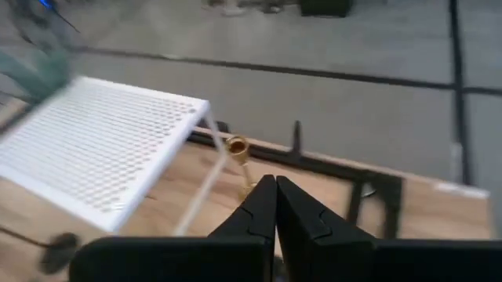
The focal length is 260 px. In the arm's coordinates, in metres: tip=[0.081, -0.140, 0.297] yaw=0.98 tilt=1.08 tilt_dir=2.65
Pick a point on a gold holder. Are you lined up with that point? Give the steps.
Gold holder: pixel (238, 149)
Going straight down, the gripper lands at: (293, 278)
Gap right in the image ≈ -0.060 m
Gap up in the image ≈ 0.162 m
Image right, in the arm's axes = (cos(yaw), sin(yaw)) = (cos(0.98), sin(0.98)) = (0.557, 0.830)
Image up, in the arm's axes = (-sin(yaw), cos(yaw)) = (-0.830, 0.557)
Move = gap right * image right + gap up * image up = -0.060 * (0.557, 0.830) + 0.162 * (-0.830, 0.557) = (-0.168, 0.040) m
New position = tip + move = (0.081, -0.140) + (-0.168, 0.040) = (-0.087, -0.100) m
Distance to move = sqrt((-0.168)^2 + 0.040^2) = 0.173 m
Lined up (within 0.02 m)? 0.173 >= 0.02, so no
